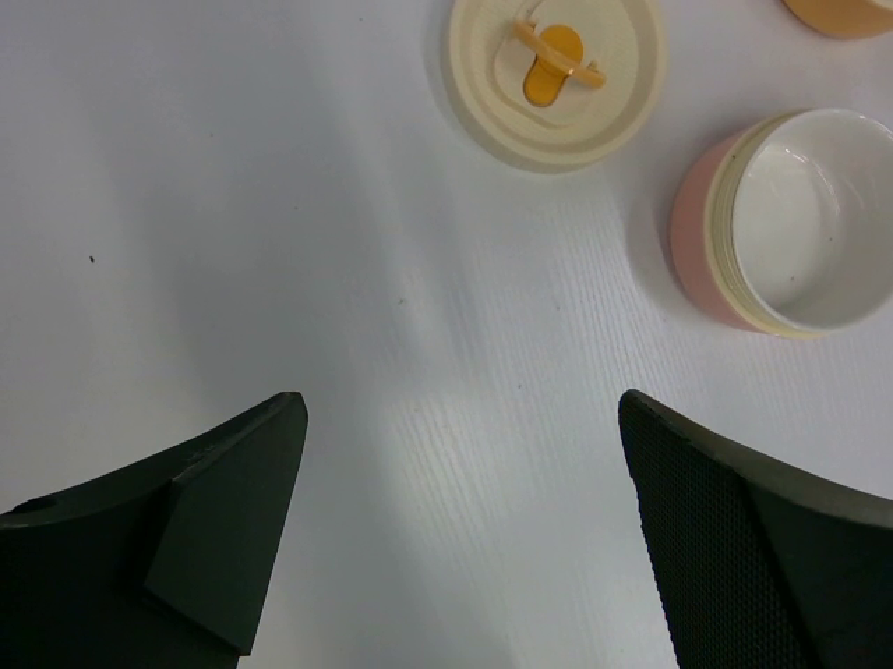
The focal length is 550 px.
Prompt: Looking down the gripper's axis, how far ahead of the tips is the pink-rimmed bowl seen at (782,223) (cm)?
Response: 16.3 centimetres

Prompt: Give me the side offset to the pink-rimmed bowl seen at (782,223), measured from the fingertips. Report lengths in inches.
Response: 7.1 inches right

